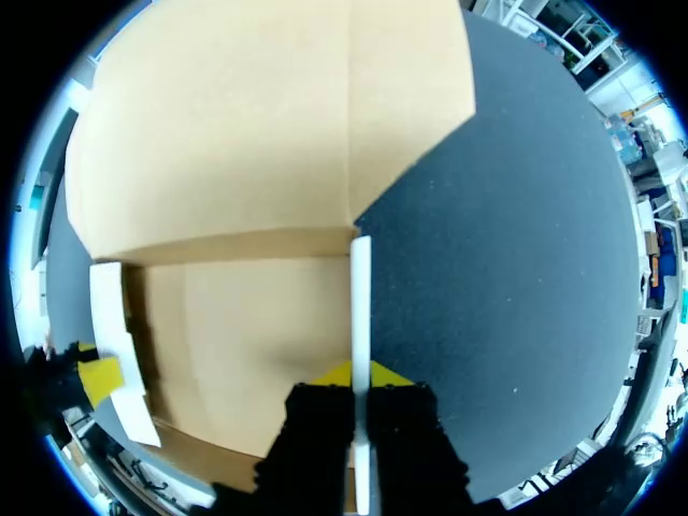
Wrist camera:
Which is at less depth: point (506, 231) or point (360, 396)? -> point (360, 396)
Is point (419, 354) out past 0.17 meters from the camera? -> no
What distance is point (522, 313) from the camera at? -> approximately 0.12 meters
Could you estimate how far point (384, 271) is from the camera? -> approximately 0.11 meters
depth from camera for point (457, 390) -> approximately 0.11 meters
From the viewpoint of this shot, is point (214, 326) under 0.08 meters away? -> no
